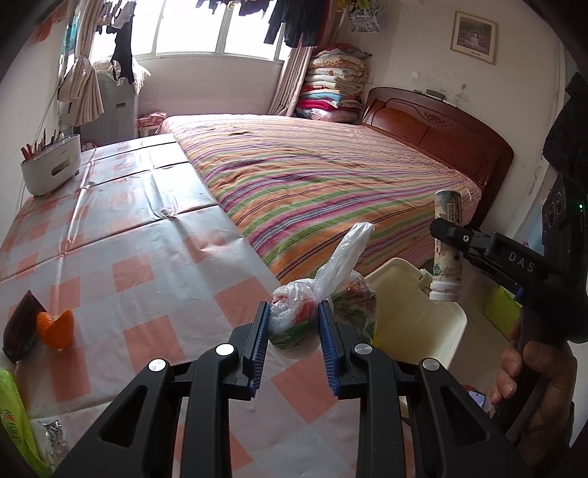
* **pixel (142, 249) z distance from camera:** 270 mm
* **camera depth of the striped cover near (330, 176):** 562 mm
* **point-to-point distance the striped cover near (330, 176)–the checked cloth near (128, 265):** 497 mm
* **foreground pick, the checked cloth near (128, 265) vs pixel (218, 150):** The checked cloth near (128, 265)
